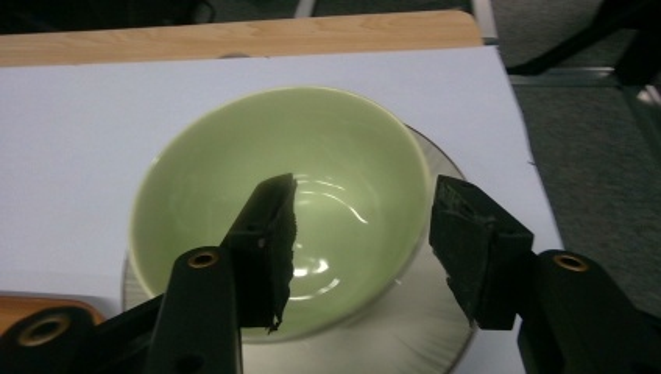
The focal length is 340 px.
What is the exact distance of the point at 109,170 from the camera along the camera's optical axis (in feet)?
0.83

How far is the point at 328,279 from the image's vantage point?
0.18 m

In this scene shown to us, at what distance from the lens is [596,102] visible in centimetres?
102.1

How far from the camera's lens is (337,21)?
1.214ft

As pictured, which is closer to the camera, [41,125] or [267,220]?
[267,220]

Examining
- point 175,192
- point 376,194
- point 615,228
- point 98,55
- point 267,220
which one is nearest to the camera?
point 267,220

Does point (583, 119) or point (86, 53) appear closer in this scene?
point (86, 53)

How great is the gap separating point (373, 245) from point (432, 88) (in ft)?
0.48

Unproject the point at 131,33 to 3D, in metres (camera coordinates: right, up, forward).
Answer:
(-0.238, 0.184, 0.404)

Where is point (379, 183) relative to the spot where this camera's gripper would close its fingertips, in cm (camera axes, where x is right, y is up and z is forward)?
(1.7, 0.8, 6.2)

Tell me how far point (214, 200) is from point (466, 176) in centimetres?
15.5

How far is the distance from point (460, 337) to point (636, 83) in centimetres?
127.5

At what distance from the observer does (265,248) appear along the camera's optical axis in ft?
0.23

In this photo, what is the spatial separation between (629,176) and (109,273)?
113.3cm

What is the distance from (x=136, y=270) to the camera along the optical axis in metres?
0.12

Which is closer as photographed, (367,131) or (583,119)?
(367,131)

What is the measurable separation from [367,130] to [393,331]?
0.323ft

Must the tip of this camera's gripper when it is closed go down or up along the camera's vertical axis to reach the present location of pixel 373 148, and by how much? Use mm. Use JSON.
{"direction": "up", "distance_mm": 25}

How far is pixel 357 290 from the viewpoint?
0.18 meters

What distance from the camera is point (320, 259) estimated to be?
19.1 cm

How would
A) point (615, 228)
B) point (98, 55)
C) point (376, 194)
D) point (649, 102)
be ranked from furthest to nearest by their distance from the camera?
point (649, 102), point (615, 228), point (98, 55), point (376, 194)

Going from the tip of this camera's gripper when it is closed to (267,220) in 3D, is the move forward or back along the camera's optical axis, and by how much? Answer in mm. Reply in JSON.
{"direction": "back", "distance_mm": 36}

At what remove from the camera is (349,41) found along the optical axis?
13.51 inches

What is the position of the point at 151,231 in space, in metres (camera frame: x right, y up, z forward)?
(-0.075, -0.019, 0.141)

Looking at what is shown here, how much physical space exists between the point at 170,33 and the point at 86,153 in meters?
0.20

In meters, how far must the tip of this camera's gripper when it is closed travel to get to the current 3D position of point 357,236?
0.09

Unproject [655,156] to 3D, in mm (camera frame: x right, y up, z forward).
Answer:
(867, 80, 898)
